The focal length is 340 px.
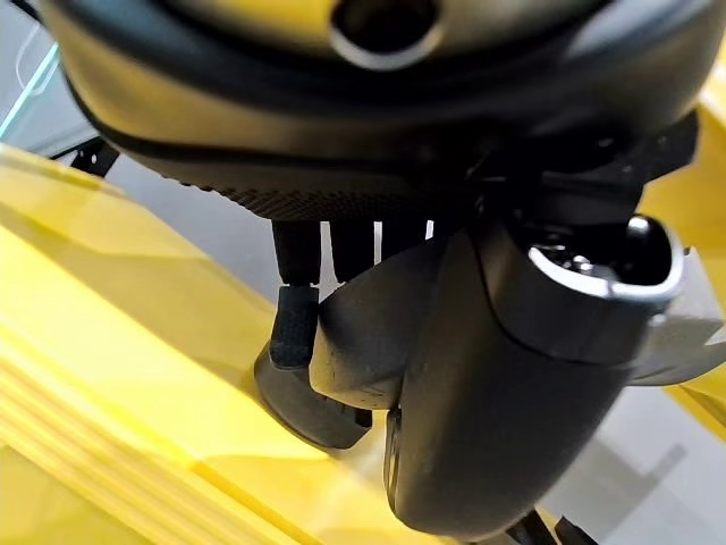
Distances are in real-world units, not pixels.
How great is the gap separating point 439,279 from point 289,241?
85 mm

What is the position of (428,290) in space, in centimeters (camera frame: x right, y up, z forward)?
(1.1, -0.1, 7.8)

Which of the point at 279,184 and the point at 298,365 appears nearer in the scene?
the point at 279,184

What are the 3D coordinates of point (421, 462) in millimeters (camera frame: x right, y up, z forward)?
(9, -39, 76)

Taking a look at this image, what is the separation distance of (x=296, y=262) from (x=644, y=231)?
11.5 cm

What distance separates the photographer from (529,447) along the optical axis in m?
0.064

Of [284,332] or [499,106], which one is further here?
[284,332]

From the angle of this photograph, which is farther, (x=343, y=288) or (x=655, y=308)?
(x=343, y=288)

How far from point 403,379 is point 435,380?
1.7 centimetres

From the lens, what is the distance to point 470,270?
0.062m

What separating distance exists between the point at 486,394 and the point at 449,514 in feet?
0.121

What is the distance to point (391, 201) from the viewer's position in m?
0.070

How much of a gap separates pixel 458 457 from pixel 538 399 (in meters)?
0.021

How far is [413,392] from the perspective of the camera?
79mm

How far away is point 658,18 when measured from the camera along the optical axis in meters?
0.043

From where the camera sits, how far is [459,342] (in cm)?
6.5

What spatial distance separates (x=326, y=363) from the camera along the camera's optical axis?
11.9cm

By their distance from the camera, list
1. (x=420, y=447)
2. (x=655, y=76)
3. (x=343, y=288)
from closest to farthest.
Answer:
(x=655, y=76), (x=420, y=447), (x=343, y=288)

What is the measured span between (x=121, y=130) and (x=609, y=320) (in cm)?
8.6

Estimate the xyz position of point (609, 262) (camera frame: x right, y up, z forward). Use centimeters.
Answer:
(4.0, 0.4, 6.0)

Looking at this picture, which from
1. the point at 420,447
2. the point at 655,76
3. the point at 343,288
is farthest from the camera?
the point at 343,288

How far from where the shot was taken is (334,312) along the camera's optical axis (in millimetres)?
114

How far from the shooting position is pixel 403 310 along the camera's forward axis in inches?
3.37
